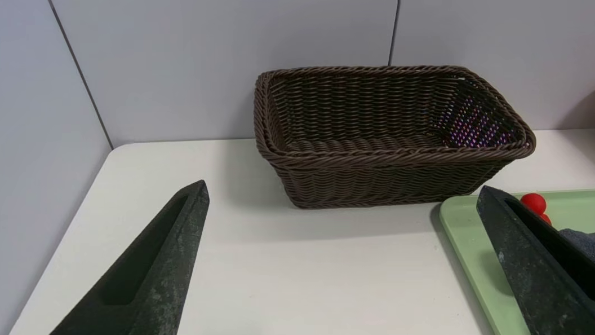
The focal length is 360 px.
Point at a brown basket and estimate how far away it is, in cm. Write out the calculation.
Location: (381, 170)
Opposite edges: (255, 140), (530, 129)
Size in the image = √((530 − 255)² + (140 − 129)²) = 275 px
True size ≈ 29.3 cm
Depth = focal length × true size ÷ size in the image = 360 × 29.3 ÷ 275 = 38.4 cm
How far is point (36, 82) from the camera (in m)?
0.375
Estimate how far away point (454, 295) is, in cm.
35.1
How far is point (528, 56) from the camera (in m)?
0.501
